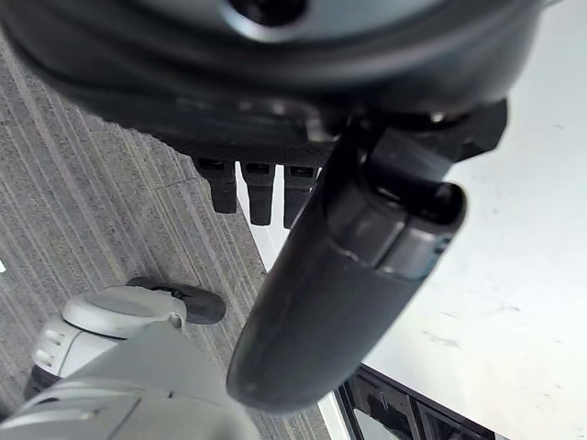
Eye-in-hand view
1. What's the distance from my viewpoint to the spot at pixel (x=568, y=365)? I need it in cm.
23.6 cm.
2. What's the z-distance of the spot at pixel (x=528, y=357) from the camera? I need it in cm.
26.4 cm.
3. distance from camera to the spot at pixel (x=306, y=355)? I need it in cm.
6.8 cm.
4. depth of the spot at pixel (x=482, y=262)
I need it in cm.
26.2 cm.
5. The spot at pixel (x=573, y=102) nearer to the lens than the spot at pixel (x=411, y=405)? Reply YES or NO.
YES.
